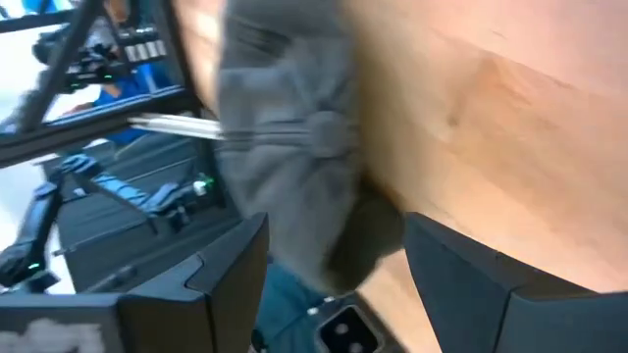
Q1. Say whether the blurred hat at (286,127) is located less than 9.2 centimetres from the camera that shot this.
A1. No.

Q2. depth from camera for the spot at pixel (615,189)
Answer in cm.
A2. 9.4 centimetres.

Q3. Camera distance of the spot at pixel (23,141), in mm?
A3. 409 millimetres.

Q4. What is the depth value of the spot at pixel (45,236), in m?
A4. 0.604 metres.

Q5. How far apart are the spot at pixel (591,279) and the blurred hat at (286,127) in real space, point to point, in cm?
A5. 14.9 centimetres.

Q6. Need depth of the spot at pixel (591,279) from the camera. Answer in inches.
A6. 4.4 inches.

